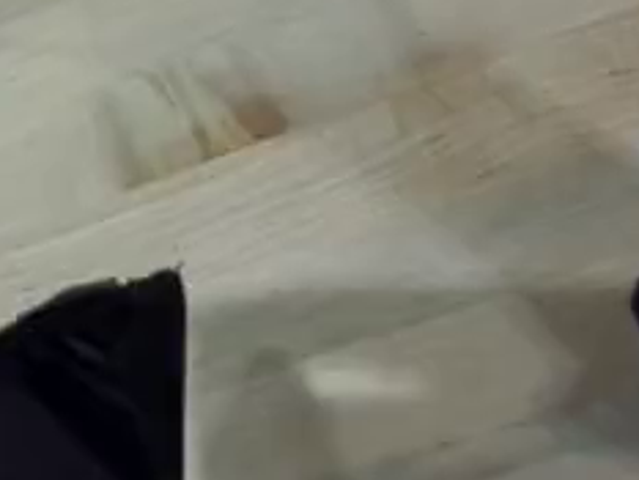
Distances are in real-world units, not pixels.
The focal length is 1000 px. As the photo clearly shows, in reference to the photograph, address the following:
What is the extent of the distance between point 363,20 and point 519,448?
0.597ft

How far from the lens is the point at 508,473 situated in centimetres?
39.6

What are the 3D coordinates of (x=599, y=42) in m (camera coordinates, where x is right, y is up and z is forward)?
(0.110, 0.079, 0.417)

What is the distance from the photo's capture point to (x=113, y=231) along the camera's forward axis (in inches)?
16.27

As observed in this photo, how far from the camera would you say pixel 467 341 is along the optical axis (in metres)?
0.403

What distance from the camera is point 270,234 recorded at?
16.17 inches

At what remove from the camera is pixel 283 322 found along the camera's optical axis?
406mm

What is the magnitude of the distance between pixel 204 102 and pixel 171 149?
24 millimetres

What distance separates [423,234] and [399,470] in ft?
0.305

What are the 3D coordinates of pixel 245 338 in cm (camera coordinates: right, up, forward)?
(-3.0, -4.0, 40.5)

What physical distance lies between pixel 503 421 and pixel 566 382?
0.092 ft

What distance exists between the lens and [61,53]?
0.424 metres

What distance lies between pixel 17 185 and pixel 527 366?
0.727 feet

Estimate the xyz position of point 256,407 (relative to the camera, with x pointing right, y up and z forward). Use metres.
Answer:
(-0.026, -0.067, 0.402)

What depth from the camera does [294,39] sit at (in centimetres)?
42.1

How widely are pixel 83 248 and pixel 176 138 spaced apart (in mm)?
61

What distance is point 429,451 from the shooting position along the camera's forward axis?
1.306 ft

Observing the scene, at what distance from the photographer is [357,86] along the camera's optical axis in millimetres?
418
